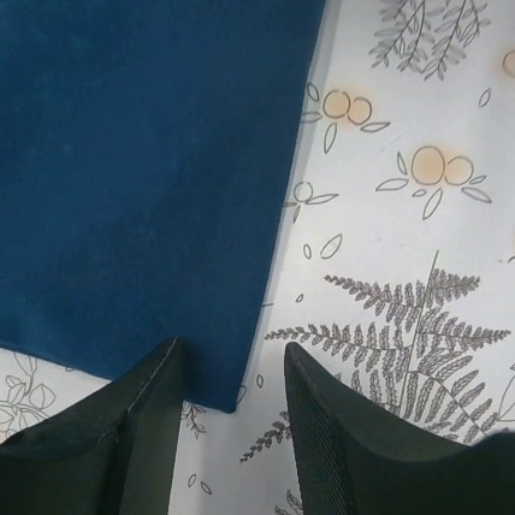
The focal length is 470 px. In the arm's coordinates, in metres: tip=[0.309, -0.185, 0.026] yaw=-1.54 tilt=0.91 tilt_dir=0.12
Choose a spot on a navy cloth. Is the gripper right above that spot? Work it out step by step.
Navy cloth: at (75, 161)
Going straight down, the gripper lands at: (235, 347)
Gap right in the picture ≈ -0.057 m
Gap up in the picture ≈ 0.064 m
Picture right, in the arm's axes = (cos(yaw), sin(yaw)) = (cos(-1.54), sin(-1.54)) = (0.031, -1.000)
Picture up, in the arm's axes = (-sin(yaw), cos(yaw)) = (1.000, 0.031)
Move = gap right × picture right + gap up × picture up = -0.057 × (0.031, -1.000) + 0.064 × (1.000, 0.031) = (0.062, 0.059) m
Target = tip + move = (0.309, -0.185) + (0.062, 0.059) = (0.371, -0.126) m
Length of the move = √(0.062² + 0.059²) = 0.086 m
Lined up (within 0.02 m)? 0.086 ≥ 0.02, so no
